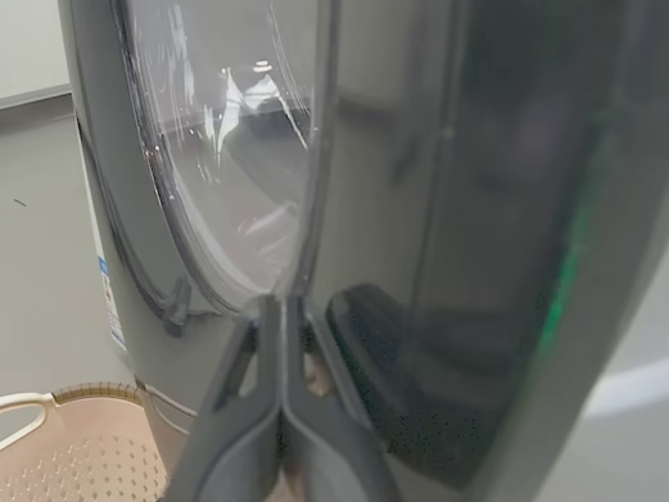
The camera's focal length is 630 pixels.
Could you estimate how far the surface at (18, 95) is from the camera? 120 cm.
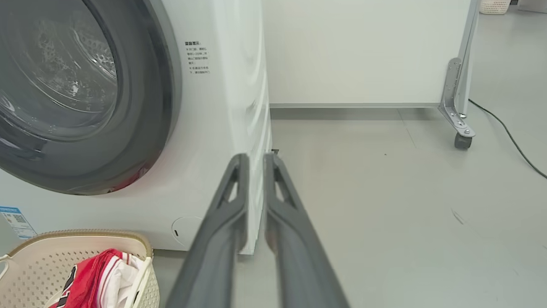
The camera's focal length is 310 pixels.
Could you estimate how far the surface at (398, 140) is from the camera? 106 cm.
